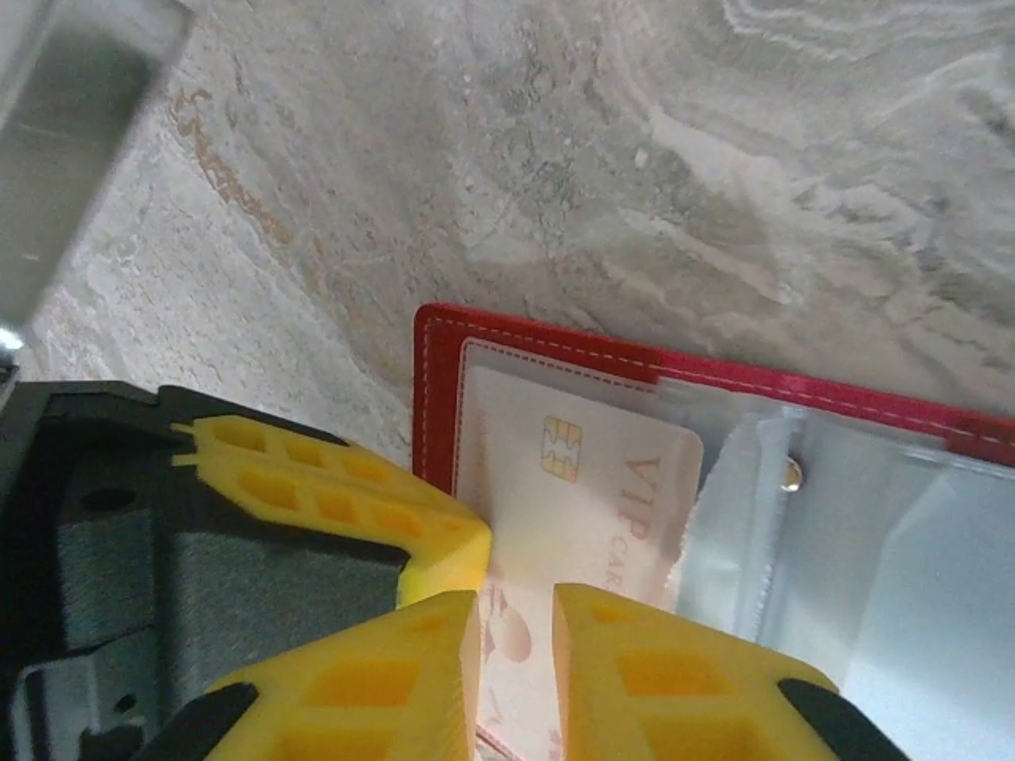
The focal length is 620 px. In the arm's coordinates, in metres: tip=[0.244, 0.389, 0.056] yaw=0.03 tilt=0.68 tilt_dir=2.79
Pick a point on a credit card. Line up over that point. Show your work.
Credit card: at (587, 476)
Where the gripper would land: (610, 542)
Gap right in the picture ≈ -0.005 m
Gap up in the picture ≈ 0.011 m
Picture right, in the arm's axes = (cos(yaw), sin(yaw)) = (cos(0.03), sin(0.03)) = (1.000, 0.030)
Picture up, in the arm's axes = (-sin(yaw), cos(yaw)) = (-0.030, 1.000)
Move = gap right · picture right + gap up · picture up = -0.005 · (1.000, 0.030) + 0.011 · (-0.030, 1.000) = (-0.005, 0.011) m
New position = tip + move = (0.244, 0.389) + (-0.005, 0.011) = (0.239, 0.400) m
Distance to move = √((-0.005)² + 0.011²) = 0.012 m
Lined up already (within 0.02 m)? 0.012 < 0.02, so yes
